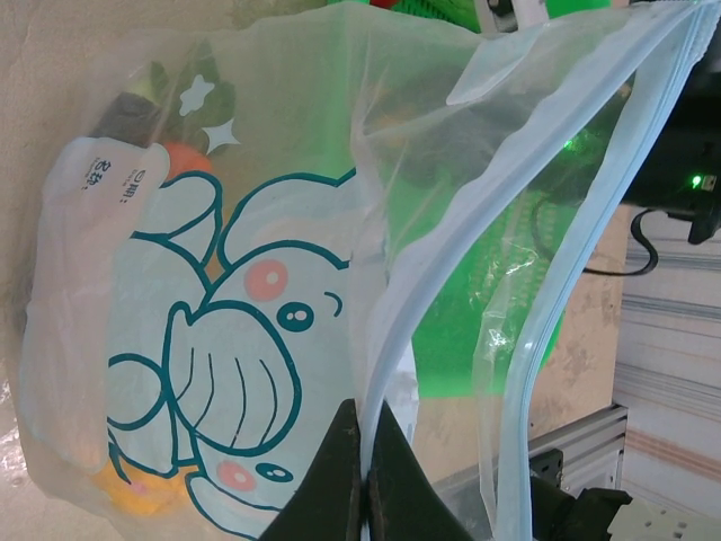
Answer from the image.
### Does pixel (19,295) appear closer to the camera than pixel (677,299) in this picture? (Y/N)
Y.

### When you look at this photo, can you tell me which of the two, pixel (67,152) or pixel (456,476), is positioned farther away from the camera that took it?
Pixel (456,476).

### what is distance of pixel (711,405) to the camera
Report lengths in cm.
Around 63.5 centimetres.

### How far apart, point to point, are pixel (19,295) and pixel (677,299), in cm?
Around 80.1 centimetres.

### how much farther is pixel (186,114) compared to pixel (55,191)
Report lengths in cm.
Around 3.7 centimetres.

